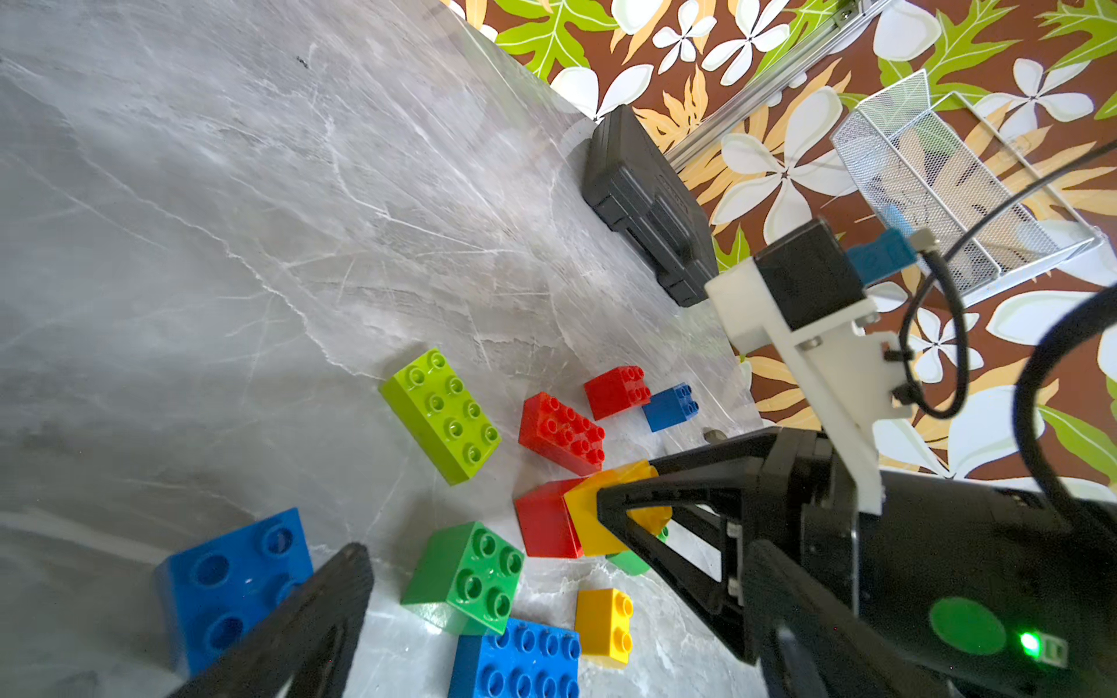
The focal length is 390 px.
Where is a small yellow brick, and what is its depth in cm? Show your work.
Position in the image: (605, 625)
Opposite edges: (574, 628), (629, 629)
Span in the image = √((629 - 574)² + (629 - 628)²) = 55 px
Actual span ≈ 3.3 cm
Depth = focal length · actual span / span in the image = 390 · 3.3 / 55 = 23.4 cm
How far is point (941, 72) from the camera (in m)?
0.565
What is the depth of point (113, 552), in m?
0.123
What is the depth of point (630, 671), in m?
0.254
